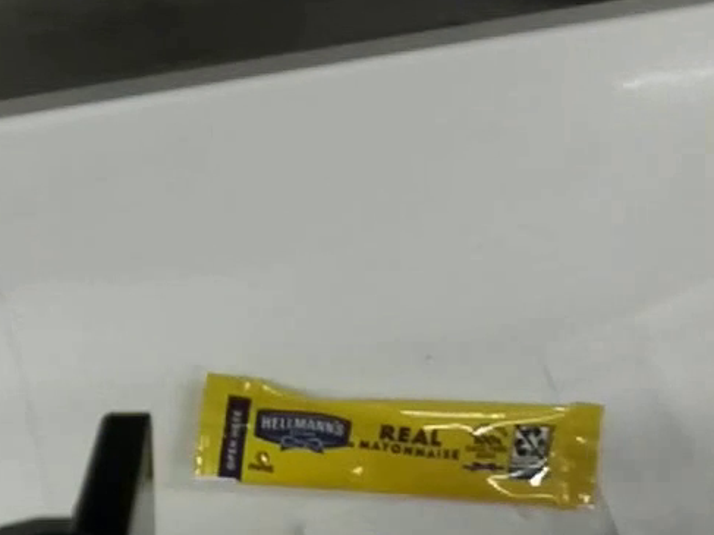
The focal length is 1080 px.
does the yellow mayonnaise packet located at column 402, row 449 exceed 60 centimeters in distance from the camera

Nope.

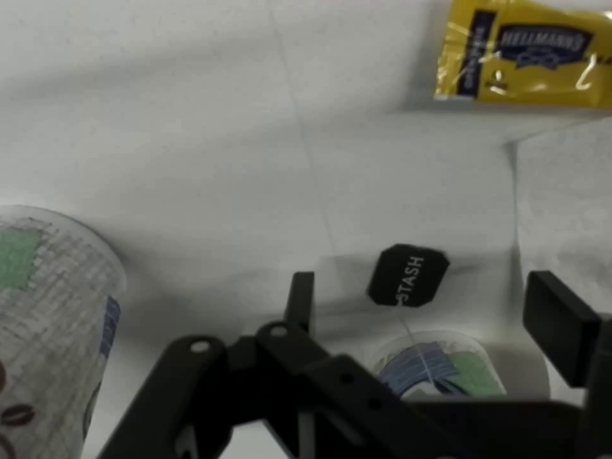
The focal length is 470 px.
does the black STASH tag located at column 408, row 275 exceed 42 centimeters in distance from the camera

Nope.

